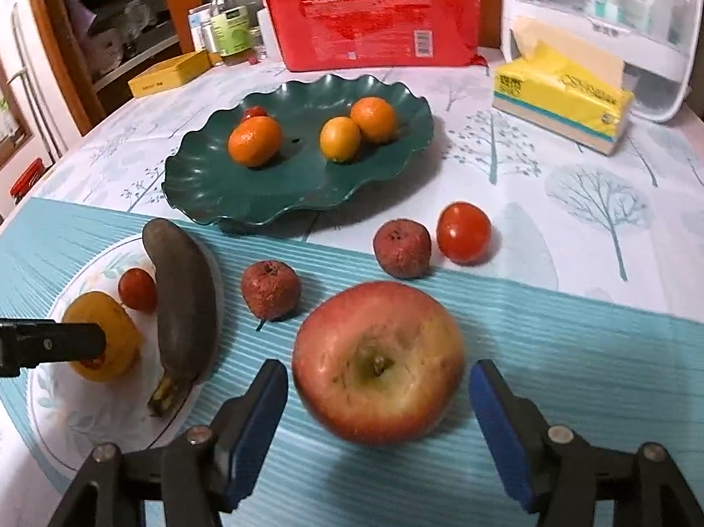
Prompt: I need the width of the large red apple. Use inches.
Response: About 2.3 inches, judging by the image.

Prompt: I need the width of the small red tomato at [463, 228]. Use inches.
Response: About 1.2 inches, judging by the image.

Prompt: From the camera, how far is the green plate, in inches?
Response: It's roughly 10.3 inches from the lens.

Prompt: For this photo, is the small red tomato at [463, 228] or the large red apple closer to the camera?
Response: That would be the large red apple.

